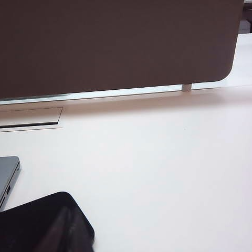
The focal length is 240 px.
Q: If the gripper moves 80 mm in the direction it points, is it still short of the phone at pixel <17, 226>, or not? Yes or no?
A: Yes.
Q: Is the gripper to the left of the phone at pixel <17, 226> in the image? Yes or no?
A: No.
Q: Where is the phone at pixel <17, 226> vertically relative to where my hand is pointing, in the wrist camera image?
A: Down by 148 mm.
